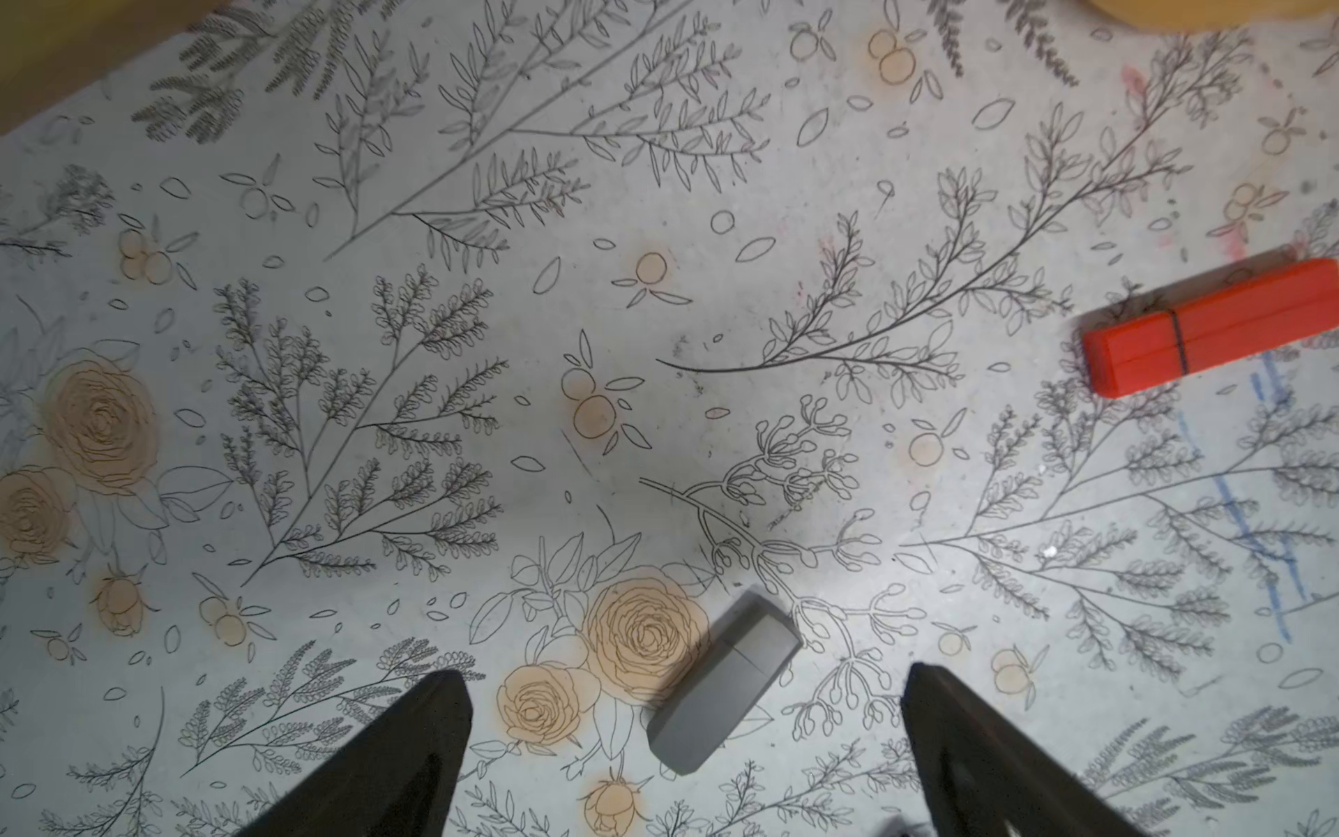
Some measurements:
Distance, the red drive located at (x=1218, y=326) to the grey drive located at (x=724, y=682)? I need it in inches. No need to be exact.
6 inches

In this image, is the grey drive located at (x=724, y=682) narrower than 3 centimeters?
yes

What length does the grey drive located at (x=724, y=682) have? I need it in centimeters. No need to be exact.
6 centimeters

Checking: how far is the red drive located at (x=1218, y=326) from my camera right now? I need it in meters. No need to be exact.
0.11 meters

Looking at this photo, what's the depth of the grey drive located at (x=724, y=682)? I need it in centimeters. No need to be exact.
14 centimeters

